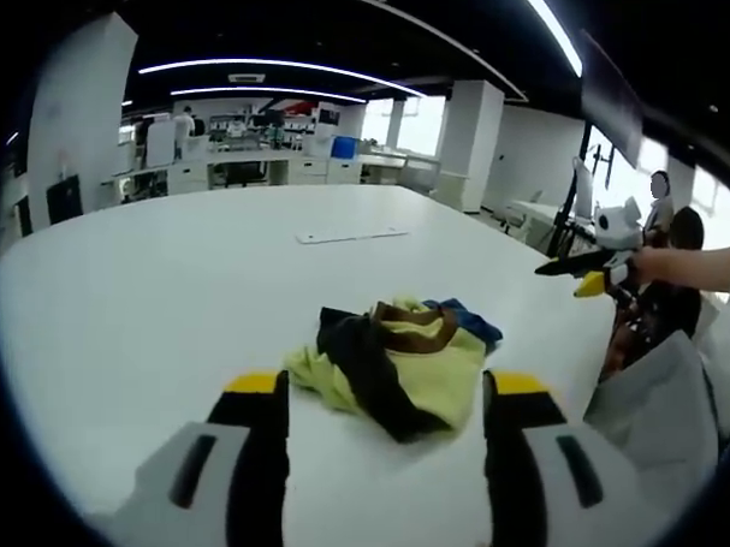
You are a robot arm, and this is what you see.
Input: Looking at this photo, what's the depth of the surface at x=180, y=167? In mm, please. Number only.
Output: 1624
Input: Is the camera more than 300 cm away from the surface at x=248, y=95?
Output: Yes
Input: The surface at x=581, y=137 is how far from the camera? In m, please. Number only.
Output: 2.866
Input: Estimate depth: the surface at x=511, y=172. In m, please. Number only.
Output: 4.293
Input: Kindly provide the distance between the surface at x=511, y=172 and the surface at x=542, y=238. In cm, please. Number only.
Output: 302.1
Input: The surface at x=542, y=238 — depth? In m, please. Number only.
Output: 2.117
